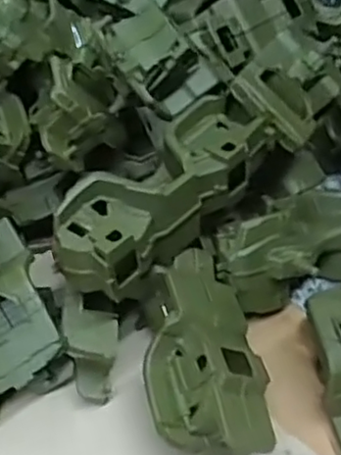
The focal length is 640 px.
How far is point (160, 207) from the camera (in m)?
0.43
